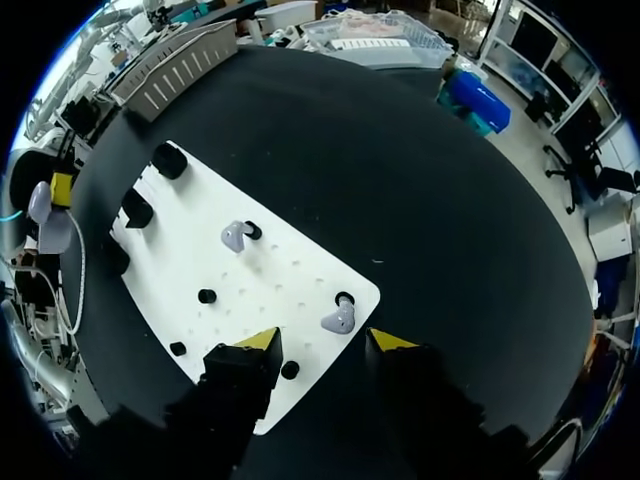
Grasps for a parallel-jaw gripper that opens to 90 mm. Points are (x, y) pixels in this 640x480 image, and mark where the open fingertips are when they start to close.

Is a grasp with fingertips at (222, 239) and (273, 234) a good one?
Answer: Yes

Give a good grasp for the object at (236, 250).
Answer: [[220, 243], [275, 241]]

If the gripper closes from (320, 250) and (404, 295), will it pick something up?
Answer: No

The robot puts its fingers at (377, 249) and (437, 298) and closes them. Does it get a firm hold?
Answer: No

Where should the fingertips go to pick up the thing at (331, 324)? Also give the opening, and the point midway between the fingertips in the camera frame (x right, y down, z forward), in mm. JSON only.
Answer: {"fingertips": [[322, 294], [360, 337]], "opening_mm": 37, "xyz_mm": [11, 41, 127]}

